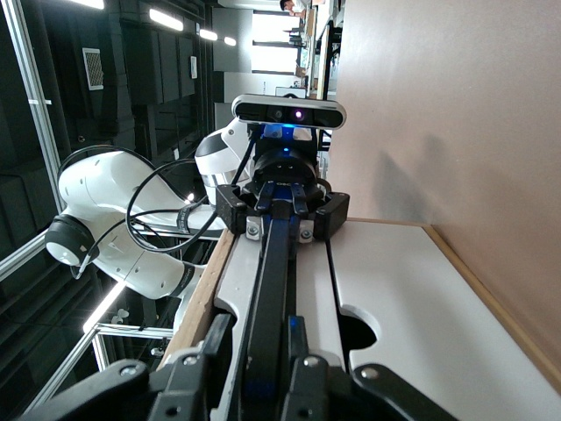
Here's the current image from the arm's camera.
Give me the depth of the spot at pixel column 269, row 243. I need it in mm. I'd say 223 mm.
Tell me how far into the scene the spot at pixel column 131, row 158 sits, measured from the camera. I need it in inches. That's 20.4 in.
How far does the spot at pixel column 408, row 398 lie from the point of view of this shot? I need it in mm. Roughly 98 mm.
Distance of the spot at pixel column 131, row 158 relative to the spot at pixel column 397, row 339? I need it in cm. About 46.9 cm apart.
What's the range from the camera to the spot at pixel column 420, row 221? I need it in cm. Depth: 37.9 cm.
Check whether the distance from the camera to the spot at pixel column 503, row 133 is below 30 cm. yes
